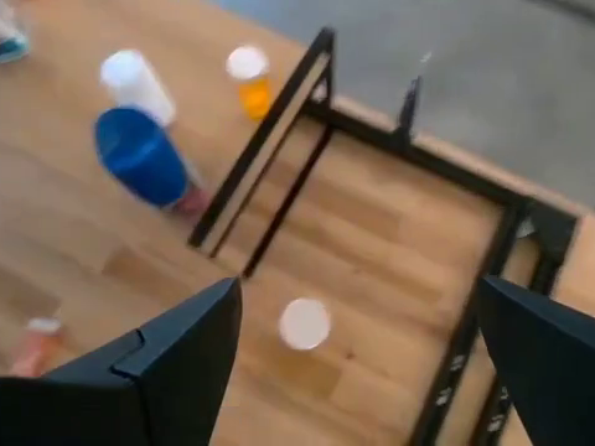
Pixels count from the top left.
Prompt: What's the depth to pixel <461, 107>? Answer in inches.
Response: The depth is 54.5 inches.

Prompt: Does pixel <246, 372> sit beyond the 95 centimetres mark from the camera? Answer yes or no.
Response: No.

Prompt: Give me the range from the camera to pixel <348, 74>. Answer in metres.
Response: Estimated at 1.437 metres.

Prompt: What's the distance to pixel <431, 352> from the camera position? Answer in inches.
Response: Roughly 16.6 inches from the viewpoint.

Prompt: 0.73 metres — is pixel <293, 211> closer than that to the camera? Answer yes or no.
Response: Yes.

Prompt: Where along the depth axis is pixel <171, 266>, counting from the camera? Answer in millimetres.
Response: 462 millimetres, roughly.

